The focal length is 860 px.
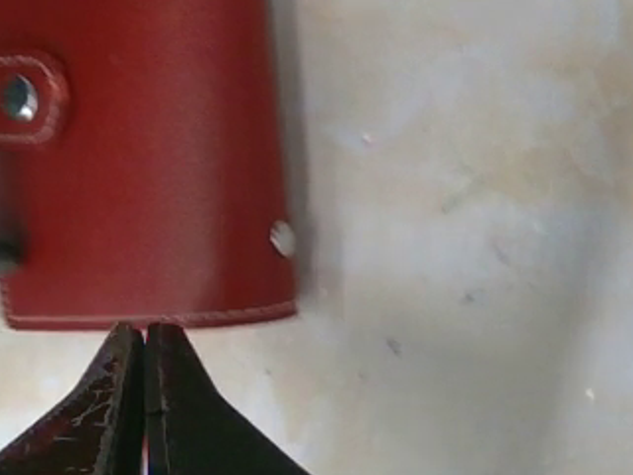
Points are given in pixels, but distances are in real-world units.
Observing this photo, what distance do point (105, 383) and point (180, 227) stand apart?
0.058 m

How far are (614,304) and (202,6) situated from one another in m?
0.091

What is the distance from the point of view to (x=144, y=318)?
0.551 feet

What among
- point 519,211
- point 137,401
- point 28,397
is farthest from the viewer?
point 28,397

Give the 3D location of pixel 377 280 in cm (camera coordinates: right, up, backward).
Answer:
(1.1, -0.8, -17.2)

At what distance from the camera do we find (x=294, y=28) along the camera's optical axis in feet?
0.576

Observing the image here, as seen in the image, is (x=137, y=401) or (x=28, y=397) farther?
(x=28, y=397)

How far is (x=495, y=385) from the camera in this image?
165mm

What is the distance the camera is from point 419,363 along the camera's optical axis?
0.557ft

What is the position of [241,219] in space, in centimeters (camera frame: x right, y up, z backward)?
(-1.5, 0.3, -16.3)

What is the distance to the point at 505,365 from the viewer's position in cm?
16.4

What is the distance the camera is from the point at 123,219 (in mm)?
168

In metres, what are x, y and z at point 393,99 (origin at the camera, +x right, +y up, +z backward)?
(0.014, 0.027, -0.169)

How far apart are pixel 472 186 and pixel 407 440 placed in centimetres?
5.1

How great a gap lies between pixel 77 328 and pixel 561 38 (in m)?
0.109

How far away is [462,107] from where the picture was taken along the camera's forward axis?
0.164 m

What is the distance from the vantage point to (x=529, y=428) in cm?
16.3

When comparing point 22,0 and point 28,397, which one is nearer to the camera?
point 22,0

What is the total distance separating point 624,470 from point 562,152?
0.056 metres

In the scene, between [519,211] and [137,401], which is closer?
[137,401]

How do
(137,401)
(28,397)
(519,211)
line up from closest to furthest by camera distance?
(137,401), (519,211), (28,397)

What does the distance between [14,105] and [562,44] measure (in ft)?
0.352

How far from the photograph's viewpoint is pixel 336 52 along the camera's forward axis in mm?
173
